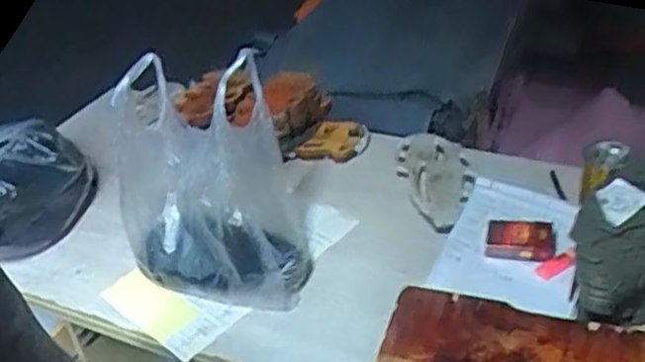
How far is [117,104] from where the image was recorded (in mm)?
955

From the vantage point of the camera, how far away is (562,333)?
0.65 m

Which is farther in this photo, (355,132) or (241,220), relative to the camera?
(355,132)

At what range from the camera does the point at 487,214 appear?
1.00 metres

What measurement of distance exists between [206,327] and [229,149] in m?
0.24

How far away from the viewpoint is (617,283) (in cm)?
72.6

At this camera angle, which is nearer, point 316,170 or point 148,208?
point 148,208

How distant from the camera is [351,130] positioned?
4.040ft

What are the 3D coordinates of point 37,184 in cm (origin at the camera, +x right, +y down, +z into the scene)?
(-44.4, 0.5, 104.5)

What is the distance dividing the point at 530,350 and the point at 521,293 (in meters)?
0.25

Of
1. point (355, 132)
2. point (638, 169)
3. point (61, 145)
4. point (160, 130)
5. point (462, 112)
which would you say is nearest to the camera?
point (638, 169)

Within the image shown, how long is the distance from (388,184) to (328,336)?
334 mm

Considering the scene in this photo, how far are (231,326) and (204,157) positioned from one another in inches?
9.11

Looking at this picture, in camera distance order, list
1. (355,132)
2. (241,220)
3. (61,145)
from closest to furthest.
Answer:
(241,220) < (61,145) < (355,132)

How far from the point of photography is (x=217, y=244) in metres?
0.88

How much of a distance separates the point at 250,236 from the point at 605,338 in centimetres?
44.6

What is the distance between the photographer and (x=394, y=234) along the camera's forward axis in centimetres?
103.3

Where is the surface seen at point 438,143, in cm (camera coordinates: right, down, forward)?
(19.7, -6.3, 113.8)

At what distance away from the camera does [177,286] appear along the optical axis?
94.5 cm

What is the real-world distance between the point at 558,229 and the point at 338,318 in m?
0.35

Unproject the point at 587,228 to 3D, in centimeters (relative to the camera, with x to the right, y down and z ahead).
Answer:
(29.2, 5.3, 74.2)

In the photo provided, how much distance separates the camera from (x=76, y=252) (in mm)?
1060

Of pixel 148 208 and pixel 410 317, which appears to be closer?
pixel 410 317
